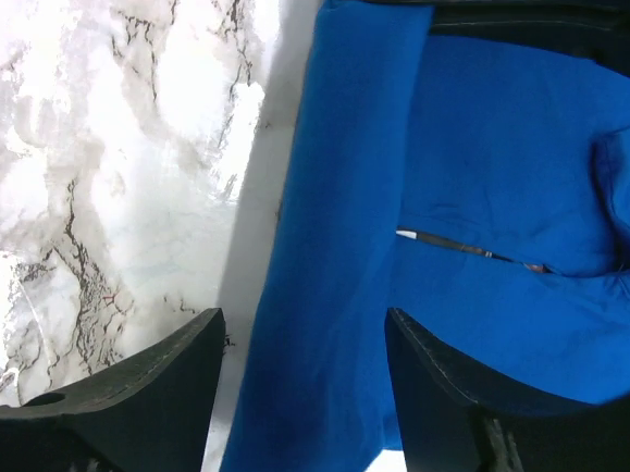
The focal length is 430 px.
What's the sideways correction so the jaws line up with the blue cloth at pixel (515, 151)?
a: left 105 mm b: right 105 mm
b
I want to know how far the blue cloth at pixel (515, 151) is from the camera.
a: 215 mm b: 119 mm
a
